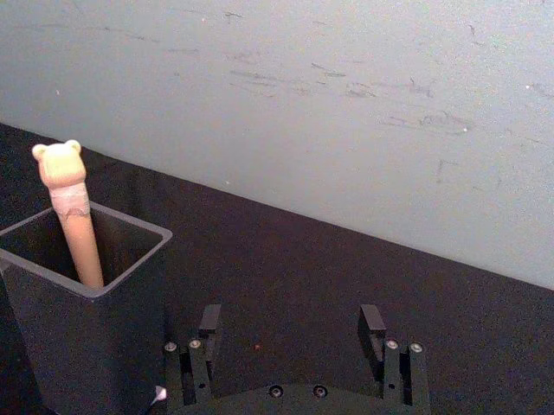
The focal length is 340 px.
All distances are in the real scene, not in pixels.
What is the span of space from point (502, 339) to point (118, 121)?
53.8cm

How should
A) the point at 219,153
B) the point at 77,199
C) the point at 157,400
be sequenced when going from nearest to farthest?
1. the point at 77,199
2. the point at 157,400
3. the point at 219,153

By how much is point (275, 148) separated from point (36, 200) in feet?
0.948

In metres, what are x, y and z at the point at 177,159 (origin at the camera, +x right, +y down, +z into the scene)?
(-0.141, -0.070, 0.490)

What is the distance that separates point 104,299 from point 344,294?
250 millimetres

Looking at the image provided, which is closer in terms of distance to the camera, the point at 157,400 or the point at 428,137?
the point at 157,400

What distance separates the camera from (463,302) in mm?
350

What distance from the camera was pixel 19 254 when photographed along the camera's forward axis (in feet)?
0.515

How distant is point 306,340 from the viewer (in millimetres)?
285

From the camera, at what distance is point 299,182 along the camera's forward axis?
0.445m

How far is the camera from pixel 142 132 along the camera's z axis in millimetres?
490

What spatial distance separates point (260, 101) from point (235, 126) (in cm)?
4.9

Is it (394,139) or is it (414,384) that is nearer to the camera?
(414,384)

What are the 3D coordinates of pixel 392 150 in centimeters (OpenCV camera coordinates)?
(13.5, -6.6, 39.1)

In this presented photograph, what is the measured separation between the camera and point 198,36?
405mm

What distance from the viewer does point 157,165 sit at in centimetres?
50.6

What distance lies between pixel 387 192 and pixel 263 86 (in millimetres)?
197

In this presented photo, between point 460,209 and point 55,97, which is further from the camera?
point 55,97

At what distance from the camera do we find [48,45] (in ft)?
1.565

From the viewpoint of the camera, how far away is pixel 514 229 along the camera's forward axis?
38.6 centimetres

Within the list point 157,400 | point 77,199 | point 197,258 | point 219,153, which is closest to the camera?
point 77,199

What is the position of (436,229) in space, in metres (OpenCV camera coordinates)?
(0.198, 0.027, 0.414)

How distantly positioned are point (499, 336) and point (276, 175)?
29.7 centimetres
